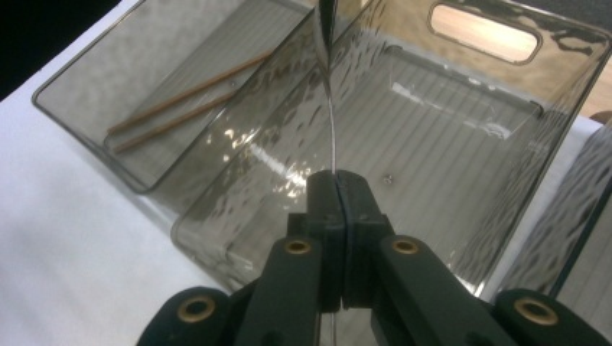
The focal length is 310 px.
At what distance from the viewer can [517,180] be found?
0.675 ft

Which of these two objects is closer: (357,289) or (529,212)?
(357,289)

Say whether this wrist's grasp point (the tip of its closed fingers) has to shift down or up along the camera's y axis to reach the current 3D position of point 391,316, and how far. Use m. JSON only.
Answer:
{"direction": "down", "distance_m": 0.024}

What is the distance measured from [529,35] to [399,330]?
258 millimetres

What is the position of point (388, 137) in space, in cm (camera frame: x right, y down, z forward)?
(7.3, -3.1, 27.3)

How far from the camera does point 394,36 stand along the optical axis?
0.998 feet

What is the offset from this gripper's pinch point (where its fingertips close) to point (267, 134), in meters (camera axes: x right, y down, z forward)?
(-0.035, -0.033, 0.104)

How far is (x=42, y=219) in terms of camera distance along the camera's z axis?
0.961 ft

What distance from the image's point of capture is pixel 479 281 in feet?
0.516

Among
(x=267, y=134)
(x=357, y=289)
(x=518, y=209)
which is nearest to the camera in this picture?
(x=357, y=289)

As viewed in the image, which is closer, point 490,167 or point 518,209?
point 518,209

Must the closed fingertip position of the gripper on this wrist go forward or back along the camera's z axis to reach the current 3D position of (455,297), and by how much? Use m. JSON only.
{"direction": "back", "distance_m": 0.058}

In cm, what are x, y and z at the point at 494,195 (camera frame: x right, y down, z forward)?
(14.5, 1.7, 23.9)

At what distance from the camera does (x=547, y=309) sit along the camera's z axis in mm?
55

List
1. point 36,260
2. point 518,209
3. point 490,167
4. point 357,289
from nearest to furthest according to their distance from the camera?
point 357,289 → point 518,209 → point 490,167 → point 36,260

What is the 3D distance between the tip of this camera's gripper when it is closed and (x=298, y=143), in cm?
15.6

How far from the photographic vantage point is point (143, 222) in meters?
0.277

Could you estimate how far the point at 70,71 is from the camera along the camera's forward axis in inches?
10.33

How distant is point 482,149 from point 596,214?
0.358 feet

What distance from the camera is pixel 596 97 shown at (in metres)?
0.257

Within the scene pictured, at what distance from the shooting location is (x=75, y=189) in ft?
0.988

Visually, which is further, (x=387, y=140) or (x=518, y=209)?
(x=387, y=140)

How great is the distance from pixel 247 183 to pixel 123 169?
0.502 feet

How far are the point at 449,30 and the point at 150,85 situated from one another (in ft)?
0.972

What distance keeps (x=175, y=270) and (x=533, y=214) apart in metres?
0.281

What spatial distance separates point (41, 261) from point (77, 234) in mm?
37

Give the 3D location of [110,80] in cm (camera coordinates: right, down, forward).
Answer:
(-18.4, -8.8, 29.4)
